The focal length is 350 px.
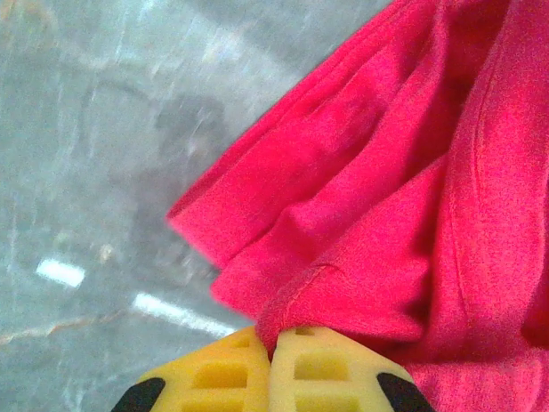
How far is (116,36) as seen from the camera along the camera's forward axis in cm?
13.6

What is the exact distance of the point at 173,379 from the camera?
0.206 ft

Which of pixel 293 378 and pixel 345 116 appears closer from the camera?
pixel 293 378

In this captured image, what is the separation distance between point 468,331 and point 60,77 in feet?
0.58

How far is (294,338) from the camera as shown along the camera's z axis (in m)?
0.08

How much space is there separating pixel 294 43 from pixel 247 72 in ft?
0.08

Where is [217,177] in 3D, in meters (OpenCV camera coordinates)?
(-0.025, -0.013, 0.155)

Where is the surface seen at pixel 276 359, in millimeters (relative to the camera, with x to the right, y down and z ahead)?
(0, 31, 70)

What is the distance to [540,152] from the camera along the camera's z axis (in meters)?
0.12

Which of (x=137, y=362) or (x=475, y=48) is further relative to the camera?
(x=137, y=362)

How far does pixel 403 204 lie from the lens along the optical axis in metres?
0.12

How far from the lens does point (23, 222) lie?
14.4cm

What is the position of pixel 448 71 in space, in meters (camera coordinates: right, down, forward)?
(0.074, -0.057, 0.149)

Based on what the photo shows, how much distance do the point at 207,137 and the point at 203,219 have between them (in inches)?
1.42

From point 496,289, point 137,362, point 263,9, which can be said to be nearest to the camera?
point 496,289

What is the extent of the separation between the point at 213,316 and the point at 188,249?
1.47 inches

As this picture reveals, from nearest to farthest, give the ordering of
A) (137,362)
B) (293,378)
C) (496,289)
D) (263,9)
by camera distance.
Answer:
(293,378) < (496,289) < (263,9) < (137,362)

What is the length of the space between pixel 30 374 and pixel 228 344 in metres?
0.14

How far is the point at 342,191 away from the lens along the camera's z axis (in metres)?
0.15

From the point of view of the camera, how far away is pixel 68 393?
165 millimetres

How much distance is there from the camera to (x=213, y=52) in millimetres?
146

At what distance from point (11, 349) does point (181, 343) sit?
0.247 feet
